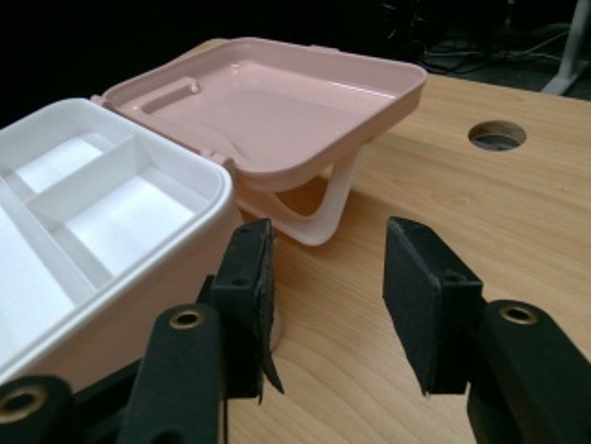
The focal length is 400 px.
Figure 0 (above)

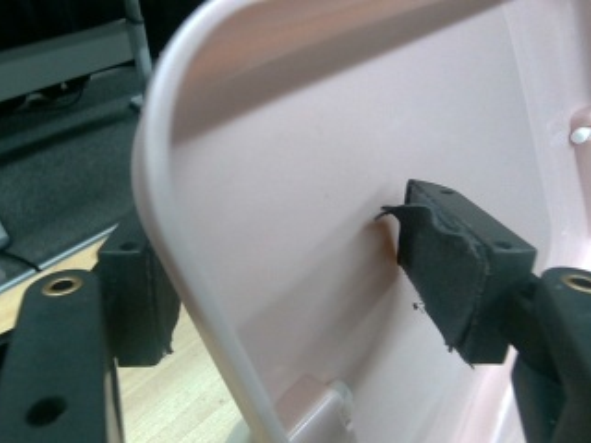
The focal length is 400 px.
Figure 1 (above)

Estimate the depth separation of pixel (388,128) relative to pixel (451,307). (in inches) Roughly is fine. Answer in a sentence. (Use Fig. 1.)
Depth-wise, pixel (388,128) exceeds pixel (451,307) by 2 inches.
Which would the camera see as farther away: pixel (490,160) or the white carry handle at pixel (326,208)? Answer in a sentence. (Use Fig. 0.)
As for pixel (490,160) and the white carry handle at pixel (326,208), the farther away is pixel (490,160).
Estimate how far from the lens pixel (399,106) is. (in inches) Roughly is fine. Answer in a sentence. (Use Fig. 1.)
Along the camera's viewing axis, pixel (399,106) is 6 inches out.
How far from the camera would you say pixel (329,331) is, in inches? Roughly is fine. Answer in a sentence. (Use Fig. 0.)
The camera is separated from pixel (329,331) by 11 inches.
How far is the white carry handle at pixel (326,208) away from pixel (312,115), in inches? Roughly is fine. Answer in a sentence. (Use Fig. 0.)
From the white carry handle at pixel (326,208) to pixel (312,115) it is 3 inches.
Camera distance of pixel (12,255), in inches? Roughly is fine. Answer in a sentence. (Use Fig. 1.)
From where the picture was taken, pixel (12,255) is about 45 inches away.
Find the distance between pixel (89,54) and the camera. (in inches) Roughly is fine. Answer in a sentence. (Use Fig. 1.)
Looking through the camera, pixel (89,54) is about 56 inches away.
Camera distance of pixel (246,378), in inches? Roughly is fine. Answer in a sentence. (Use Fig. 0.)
The camera sees pixel (246,378) at a depth of 3 inches.
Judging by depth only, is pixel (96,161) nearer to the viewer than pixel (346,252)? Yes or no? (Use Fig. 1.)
No.
